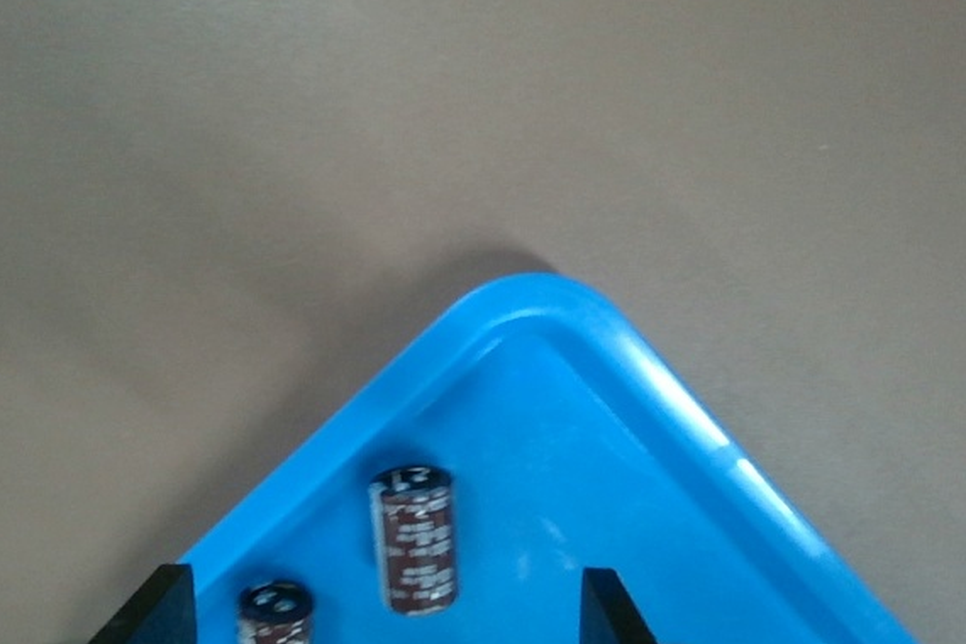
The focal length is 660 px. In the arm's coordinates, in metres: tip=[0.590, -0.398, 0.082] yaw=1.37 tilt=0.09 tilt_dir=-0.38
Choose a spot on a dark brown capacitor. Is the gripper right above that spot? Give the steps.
Dark brown capacitor: pixel (410, 495)
Going straight down, the gripper lands at: (401, 507)
Error right in the image: about 0.003 m
Error up in the image: about 0.004 m
Image right, in the arm's axes = (cos(yaw), sin(yaw)) = (cos(1.37), sin(1.37)) = (0.199, 0.980)
Image up, in the arm's axes = (-sin(yaw), cos(yaw)) = (-0.980, 0.199)
Move = error right * image right + error up * image up = 0.003 * (0.199, 0.980) + 0.004 * (-0.980, 0.199) = (-0.003, 0.004) m
Target = tip + move = (0.590, -0.398) + (-0.003, 0.004) = (0.587, -0.394) m
Length of the move = sqrt((-0.003)^2 + 0.004^2) = 0.005 m
Lined up (within 0.02 m)? 0.005 < 0.02, so yes
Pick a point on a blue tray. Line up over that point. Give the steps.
Blue tray: pixel (580, 449)
Going straight down, the gripper lands at: (401, 507)
Error right in the image: about 0.065 m
Error up in the image: about 0.010 m
Image right, in the arm's axes = (cos(yaw), sin(yaw)) = (cos(1.37), sin(1.37)) = (0.199, 0.980)
Image up, in the arm's axes = (-sin(yaw), cos(yaw)) = (-0.980, 0.199)
Move = error right * image right + error up * image up = 0.065 * (0.199, 0.980) + 0.010 * (-0.980, 0.199) = (0.003, 0.066) m
Target = tip + move = (0.590, -0.398) + (0.003, 0.066) = (0.593, -0.332) m
Length of the move = sqrt(0.003^2 + 0.066^2) = 0.066 m
Lined up before the move (within 0.02 m)? 0.066 >= 0.02, so no
